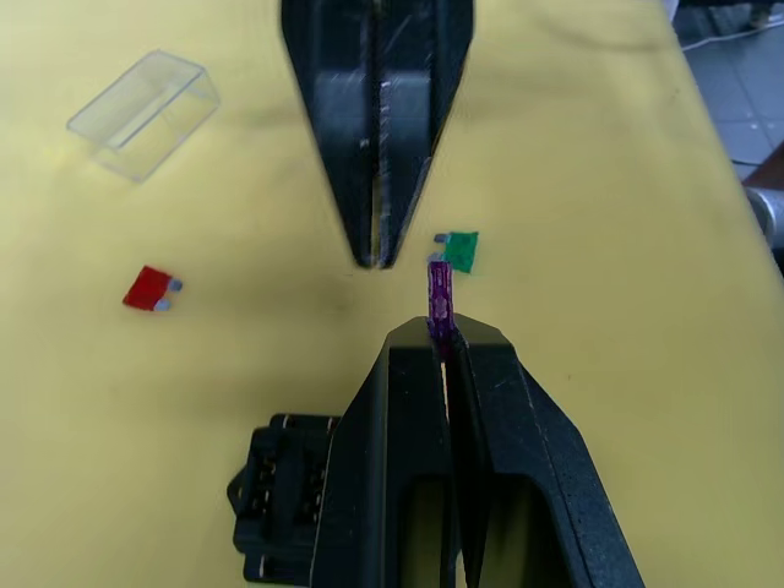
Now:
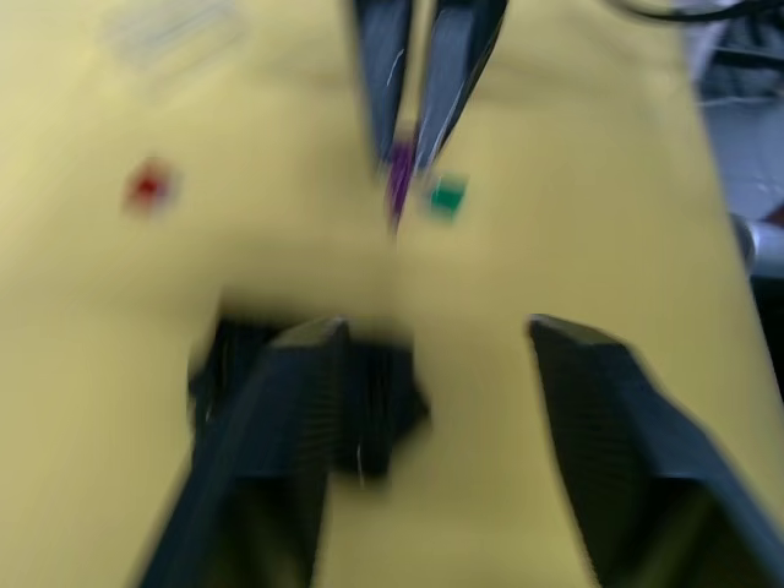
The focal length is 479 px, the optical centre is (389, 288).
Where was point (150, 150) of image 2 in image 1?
[140, 237]
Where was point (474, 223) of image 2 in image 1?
[489, 265]
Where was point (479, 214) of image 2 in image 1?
[492, 255]
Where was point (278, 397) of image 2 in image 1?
on the gripper
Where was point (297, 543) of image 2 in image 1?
on the gripper
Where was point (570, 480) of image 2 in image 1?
on the gripper
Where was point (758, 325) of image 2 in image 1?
out of view
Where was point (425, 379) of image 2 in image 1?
hidden
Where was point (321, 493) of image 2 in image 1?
on the gripper
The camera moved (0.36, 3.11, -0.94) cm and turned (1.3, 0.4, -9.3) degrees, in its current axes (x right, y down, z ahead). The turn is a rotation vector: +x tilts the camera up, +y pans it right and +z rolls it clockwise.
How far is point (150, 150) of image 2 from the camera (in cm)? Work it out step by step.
Same point in image 1: (140, 237)
Lens distortion: small
With the camera's turn undone = (140, 237) rotated by (-1.3, -0.4, 9.3) degrees = (147, 208)
Disparity in y = 208 - 150 = 58 px
Pixels from centre = 208 - 288 = -80 px
Depth = (focal length * move down - pixels from centre * move ahead) / disparity = (479 * 3.11 - (-80) * (-0.94)) / 58 = (1489.69 - 75.2) / 58 = 1414.49 / 58 = 24.4 cm
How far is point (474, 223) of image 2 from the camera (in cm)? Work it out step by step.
Same point in image 1: (489, 265)
Lens distortion: small
With the camera's turn undone = (489, 265) rotated by (-1.3, -0.4, 9.3) degrees = (487, 292)
Disparity in y = 292 - 223 = 69 px
Pixels from centre = 292 - 288 = 4 px
Depth = (focal length * move down - pixels from centre * move ahead) / disparity = (479 * 3.11 - 4 * (-0.94)) / 69 = (1489.69 - (-3.76)) / 69 = 1493.45 / 69 = 21.6 cm
